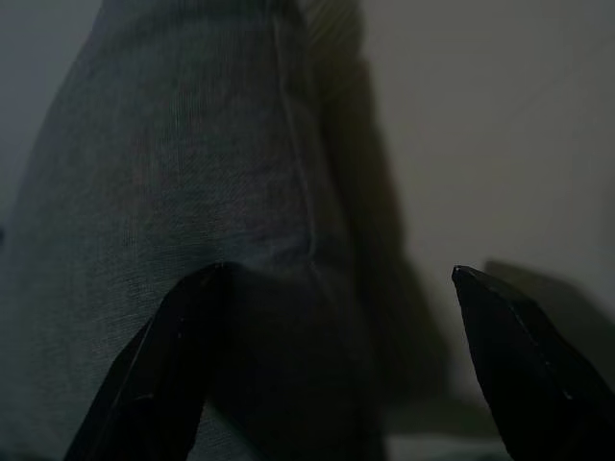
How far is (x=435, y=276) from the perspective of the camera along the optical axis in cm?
14.4

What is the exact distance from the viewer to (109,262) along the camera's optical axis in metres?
0.111

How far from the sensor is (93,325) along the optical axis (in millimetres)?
110

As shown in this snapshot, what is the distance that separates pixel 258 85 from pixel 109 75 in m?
0.060

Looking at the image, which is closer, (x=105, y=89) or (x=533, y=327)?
(x=533, y=327)

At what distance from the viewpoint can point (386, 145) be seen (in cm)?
16.3

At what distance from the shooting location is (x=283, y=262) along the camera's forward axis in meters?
0.106

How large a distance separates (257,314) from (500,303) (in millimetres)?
59

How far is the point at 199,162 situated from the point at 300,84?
0.047 metres

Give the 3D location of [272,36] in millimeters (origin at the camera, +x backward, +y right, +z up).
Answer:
(-133, -12, 65)

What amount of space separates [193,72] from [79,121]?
0.150ft

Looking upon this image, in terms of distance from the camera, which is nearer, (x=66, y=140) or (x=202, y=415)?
(x=202, y=415)

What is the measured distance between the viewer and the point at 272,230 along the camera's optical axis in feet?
0.350

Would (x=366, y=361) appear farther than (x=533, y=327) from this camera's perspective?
Yes

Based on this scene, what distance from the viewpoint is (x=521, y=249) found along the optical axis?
12.2 cm

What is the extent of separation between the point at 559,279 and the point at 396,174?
0.069 meters

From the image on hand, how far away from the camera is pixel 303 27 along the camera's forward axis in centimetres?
14.8

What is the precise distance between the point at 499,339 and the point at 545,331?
1.2 centimetres

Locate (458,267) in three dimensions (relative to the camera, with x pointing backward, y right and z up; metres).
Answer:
(-0.111, 0.043, -0.012)

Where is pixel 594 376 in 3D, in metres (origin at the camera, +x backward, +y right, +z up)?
(-0.069, 0.051, -0.027)

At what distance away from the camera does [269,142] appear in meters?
0.119
